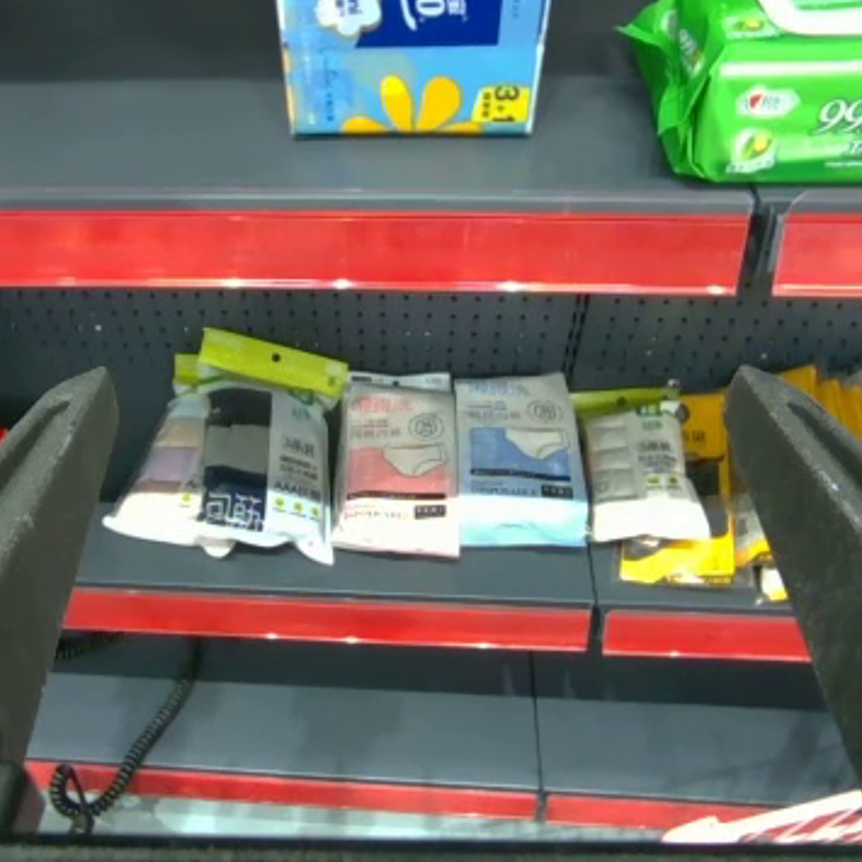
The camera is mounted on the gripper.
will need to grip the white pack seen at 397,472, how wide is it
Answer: 11.1 centimeters
